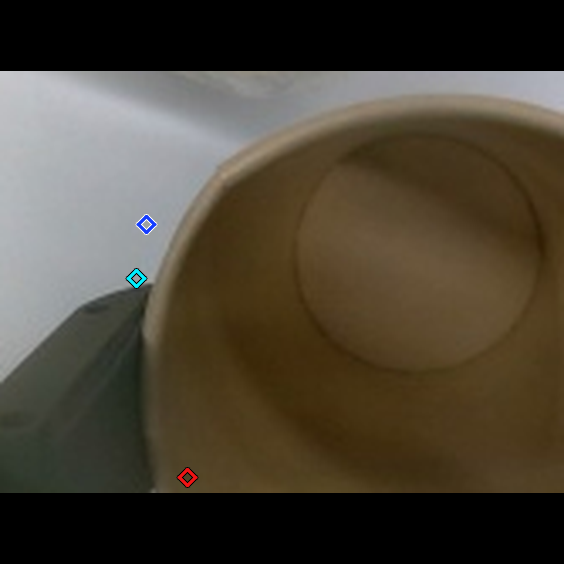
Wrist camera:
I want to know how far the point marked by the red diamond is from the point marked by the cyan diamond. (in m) 0.235
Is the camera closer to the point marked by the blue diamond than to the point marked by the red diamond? no
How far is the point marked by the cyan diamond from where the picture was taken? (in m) 0.321
